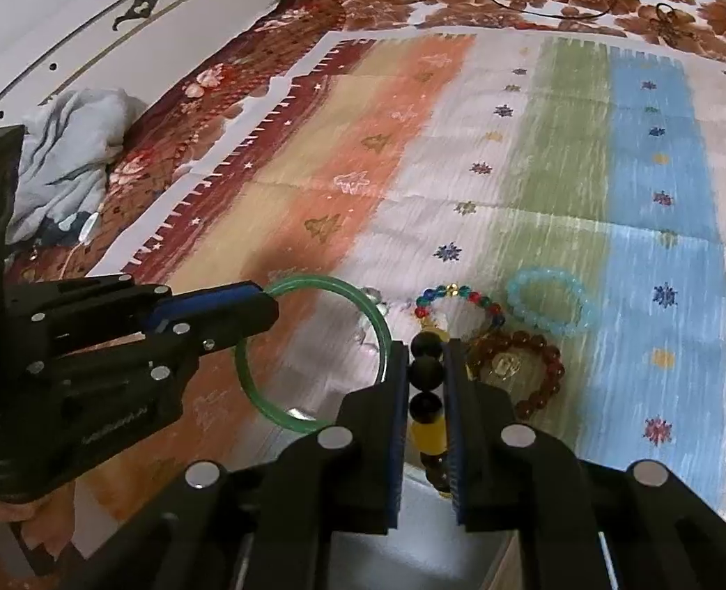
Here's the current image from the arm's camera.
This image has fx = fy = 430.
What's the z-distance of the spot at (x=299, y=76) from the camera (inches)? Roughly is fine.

25 in

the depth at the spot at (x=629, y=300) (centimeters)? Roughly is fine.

29 cm

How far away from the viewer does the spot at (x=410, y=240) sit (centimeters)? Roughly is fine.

38 cm

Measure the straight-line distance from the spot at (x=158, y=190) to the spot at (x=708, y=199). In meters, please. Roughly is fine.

0.66 m

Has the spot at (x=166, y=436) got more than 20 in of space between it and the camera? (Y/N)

N

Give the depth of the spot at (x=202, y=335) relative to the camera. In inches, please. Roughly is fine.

6 in

